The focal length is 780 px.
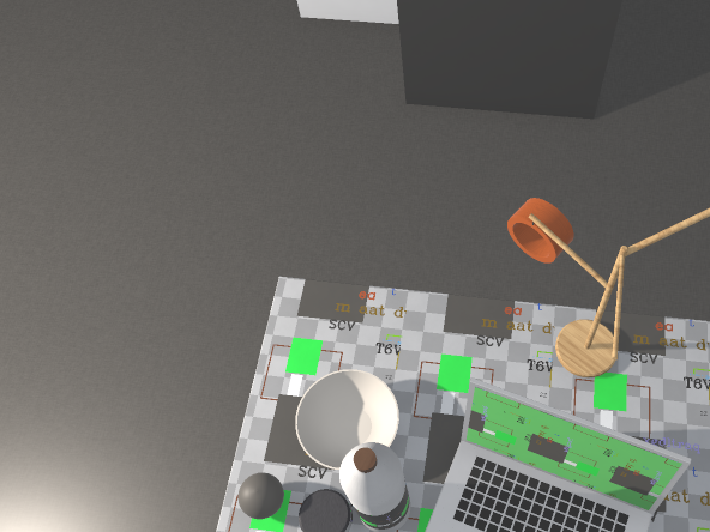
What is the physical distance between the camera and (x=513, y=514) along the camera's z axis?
4.102 feet

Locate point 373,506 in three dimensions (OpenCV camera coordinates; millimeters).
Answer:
(26, 333, 1080)

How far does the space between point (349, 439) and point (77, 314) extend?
149.4 centimetres

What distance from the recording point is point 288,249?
258.8 cm

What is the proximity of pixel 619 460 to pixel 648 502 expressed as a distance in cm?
12.2

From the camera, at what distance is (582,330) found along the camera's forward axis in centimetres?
138.6

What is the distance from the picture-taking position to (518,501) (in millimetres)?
1259

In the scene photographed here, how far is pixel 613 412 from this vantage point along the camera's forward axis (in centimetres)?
132.2

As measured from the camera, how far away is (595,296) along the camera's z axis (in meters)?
2.380

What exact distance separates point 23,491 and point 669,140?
2.312 meters

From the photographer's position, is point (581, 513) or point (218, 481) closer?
point (581, 513)

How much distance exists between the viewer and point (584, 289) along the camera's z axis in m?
2.396

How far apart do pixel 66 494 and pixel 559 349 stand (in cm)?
157.3

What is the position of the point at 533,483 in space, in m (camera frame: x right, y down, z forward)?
(0.294, 0.361, 1.270)

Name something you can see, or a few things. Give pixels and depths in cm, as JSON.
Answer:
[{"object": "laptop", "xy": [543, 496], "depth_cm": 125.8}, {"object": "can", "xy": [325, 517], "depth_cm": 126.6}]

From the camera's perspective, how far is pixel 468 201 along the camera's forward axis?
2.597 metres
